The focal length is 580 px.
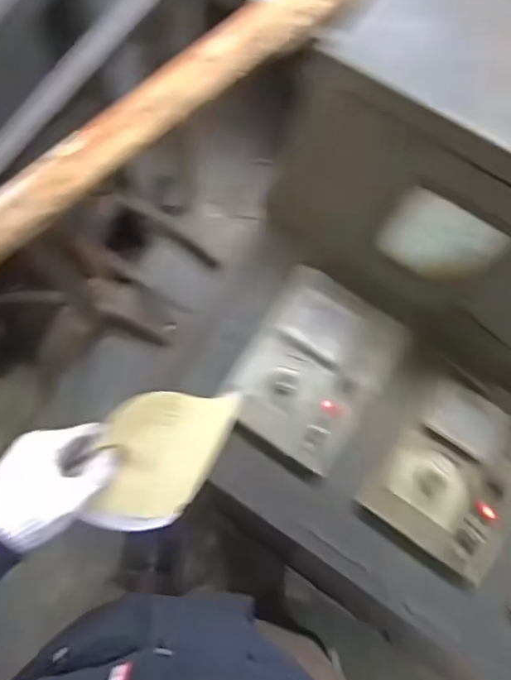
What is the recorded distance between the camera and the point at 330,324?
28.62 inches

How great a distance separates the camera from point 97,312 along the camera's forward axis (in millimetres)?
1434

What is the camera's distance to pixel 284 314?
72.0cm

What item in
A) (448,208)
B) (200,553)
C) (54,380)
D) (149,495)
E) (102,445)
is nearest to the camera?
(102,445)

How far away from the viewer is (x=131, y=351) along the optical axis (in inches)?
52.17

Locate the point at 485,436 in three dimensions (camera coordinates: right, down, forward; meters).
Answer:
(0.274, 0.112, 0.725)

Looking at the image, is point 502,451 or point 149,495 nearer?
point 149,495

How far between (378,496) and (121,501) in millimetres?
324

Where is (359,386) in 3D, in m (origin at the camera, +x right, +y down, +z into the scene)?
(0.125, 0.055, 0.725)

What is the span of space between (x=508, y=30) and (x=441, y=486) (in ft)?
1.854

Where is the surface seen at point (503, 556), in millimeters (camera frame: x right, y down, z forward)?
(287, 248, 725)

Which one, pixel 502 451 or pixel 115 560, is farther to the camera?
pixel 115 560

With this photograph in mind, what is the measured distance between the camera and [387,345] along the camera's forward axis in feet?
2.411

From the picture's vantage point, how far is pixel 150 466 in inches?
21.19

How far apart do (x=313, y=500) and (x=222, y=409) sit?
18.6 cm

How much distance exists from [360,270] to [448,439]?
0.228 meters

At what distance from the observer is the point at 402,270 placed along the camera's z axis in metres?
0.719

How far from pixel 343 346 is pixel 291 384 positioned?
81 millimetres

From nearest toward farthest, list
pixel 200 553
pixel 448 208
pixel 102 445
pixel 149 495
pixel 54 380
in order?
1. pixel 102 445
2. pixel 149 495
3. pixel 448 208
4. pixel 200 553
5. pixel 54 380

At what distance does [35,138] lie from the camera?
0.715 m

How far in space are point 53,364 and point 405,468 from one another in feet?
4.345

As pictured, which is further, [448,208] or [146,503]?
[448,208]

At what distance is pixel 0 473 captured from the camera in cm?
45.8
